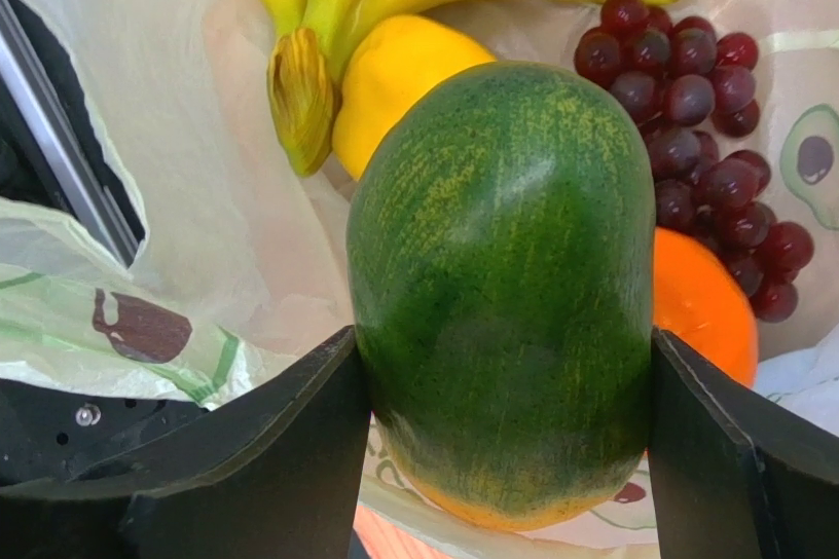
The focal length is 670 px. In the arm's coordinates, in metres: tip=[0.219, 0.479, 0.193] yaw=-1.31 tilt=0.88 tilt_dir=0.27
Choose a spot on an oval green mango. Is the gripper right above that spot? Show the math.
Oval green mango: at (502, 221)
Where the gripper would land: (499, 341)
Error right in the picture ≈ 0.002 m
Error up in the picture ≈ 0.024 m
Picture right, in the arm's axes = (cos(yaw), sin(yaw)) = (cos(-1.31), sin(-1.31)) = (0.258, -0.966)
Picture up, in the arm's axes = (-sin(yaw), cos(yaw)) = (0.966, 0.258)
Move = error right × picture right + error up × picture up = 0.002 × (0.258, -0.966) + 0.024 × (0.966, 0.258) = (0.024, 0.004) m
Goal = tip + move = (0.219, 0.479) + (0.024, 0.004) = (0.243, 0.483) m
Distance to move = √(0.024² + 0.004²) = 0.024 m
Lined up (within 0.02 m)? 0.024 ≥ 0.02, so no
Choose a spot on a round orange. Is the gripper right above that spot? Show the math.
Round orange: at (700, 306)
Where the gripper would land: (499, 341)
Error right in the picture ≈ 0.059 m
Error up in the picture ≈ 0.004 m
Picture right, in the arm's axes = (cos(yaw), sin(yaw)) = (cos(-1.31), sin(-1.31)) = (0.258, -0.966)
Picture up, in the arm's axes = (-sin(yaw), cos(yaw)) = (0.966, 0.258)
Move = error right × picture right + error up × picture up = 0.059 × (0.258, -0.966) + 0.004 × (0.966, 0.258) = (0.019, -0.056) m
Goal = tip + move = (0.219, 0.479) + (0.019, -0.056) = (0.238, 0.423) m
Distance to move = √(0.019² + (-0.056)²) = 0.059 m
Lined up (within 0.02 m)? 0.059 ≥ 0.02, so no
